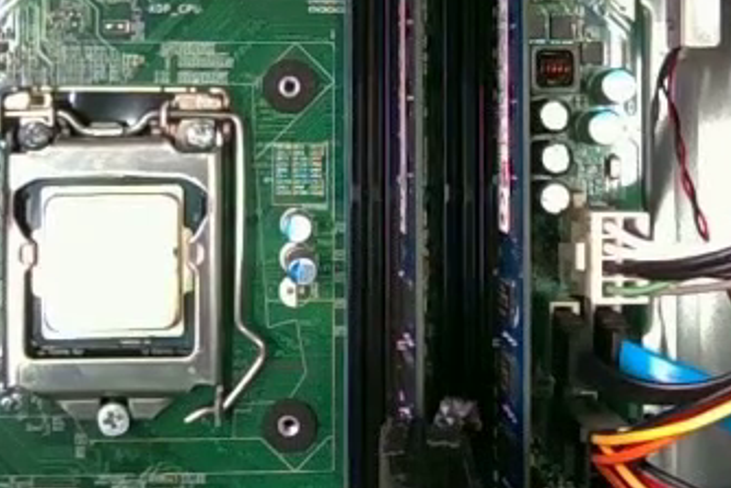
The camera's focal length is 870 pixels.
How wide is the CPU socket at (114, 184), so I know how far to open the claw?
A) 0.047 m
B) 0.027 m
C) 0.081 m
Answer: A)
